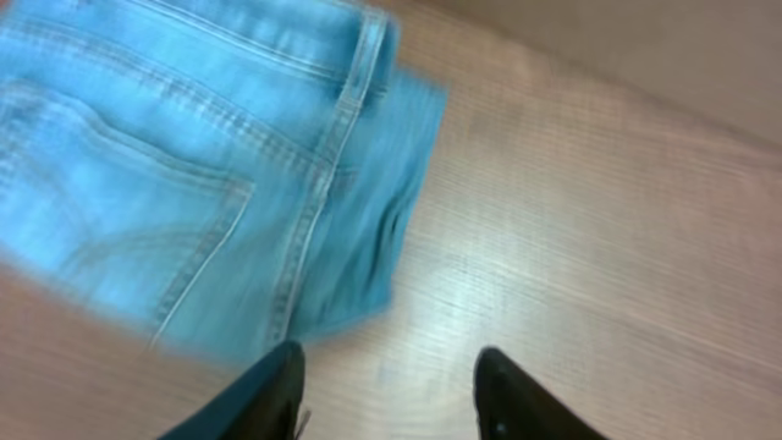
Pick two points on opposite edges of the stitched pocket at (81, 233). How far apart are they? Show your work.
True span ≈ 11.2 cm
Opposite edges: (55, 288), (128, 135)
Span in the image = √((128 − 55)² + (288 − 135)²) = 170 px
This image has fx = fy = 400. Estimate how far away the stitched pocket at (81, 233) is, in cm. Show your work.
Distance from the camera = focal length × true span ÷ span in the image = 400 × 11.2 ÷ 170 = 26.4 cm
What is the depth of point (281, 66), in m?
0.28
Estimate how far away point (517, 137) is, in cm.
28.8
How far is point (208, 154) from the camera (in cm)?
27.3
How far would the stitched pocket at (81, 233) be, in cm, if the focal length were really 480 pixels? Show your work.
Distance from the camera = focal length × true span ÷ span in the image = 480 × 11.2 ÷ 170 = 31.6 cm
